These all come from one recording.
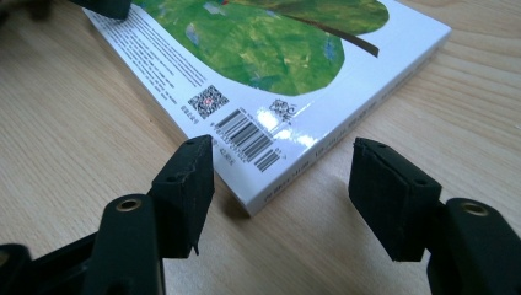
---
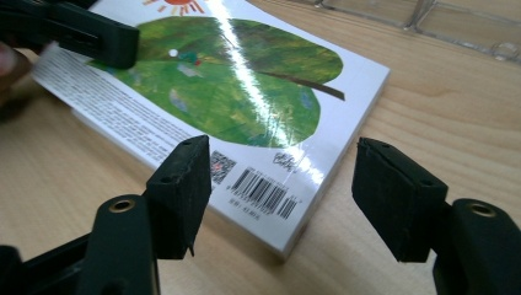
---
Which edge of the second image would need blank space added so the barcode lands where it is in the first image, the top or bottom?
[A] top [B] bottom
[B] bottom
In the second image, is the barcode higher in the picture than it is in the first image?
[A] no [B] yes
[A] no
